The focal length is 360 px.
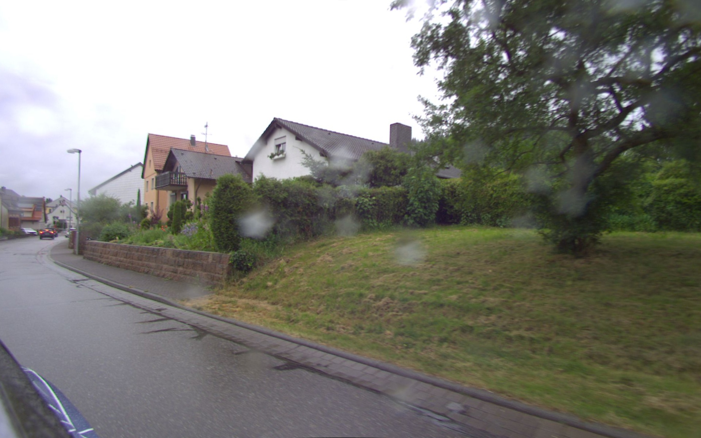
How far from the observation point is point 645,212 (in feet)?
27.9

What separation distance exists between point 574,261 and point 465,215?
908cm

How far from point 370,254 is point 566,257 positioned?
3.98 metres

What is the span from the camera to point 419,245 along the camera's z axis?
8799mm

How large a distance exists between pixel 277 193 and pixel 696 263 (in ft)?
27.8

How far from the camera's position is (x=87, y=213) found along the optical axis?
108ft

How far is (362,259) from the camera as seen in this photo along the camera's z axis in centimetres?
838

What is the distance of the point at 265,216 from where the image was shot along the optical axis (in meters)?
9.89

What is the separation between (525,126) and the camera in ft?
24.3

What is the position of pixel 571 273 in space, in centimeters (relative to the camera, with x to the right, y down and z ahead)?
(352, 84, 567)

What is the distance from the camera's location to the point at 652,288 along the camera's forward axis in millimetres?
4794

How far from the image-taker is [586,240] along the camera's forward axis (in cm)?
644

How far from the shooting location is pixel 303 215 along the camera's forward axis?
10591 millimetres

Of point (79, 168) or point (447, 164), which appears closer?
point (447, 164)

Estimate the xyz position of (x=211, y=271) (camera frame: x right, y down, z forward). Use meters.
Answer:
(-3.37, 1.33, 9.22)

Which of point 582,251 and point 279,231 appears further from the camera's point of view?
point 279,231

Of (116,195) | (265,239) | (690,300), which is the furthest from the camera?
(116,195)

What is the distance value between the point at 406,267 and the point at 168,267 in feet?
24.9

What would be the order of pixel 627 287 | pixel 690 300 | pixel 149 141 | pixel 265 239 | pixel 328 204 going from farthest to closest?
1. pixel 149 141
2. pixel 328 204
3. pixel 265 239
4. pixel 627 287
5. pixel 690 300

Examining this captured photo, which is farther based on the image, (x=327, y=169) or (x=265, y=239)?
(x=327, y=169)

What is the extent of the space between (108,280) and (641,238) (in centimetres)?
1367

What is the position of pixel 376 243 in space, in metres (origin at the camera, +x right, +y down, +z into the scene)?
(0.83, 0.66, 9.59)

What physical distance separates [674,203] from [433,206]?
22.8 feet
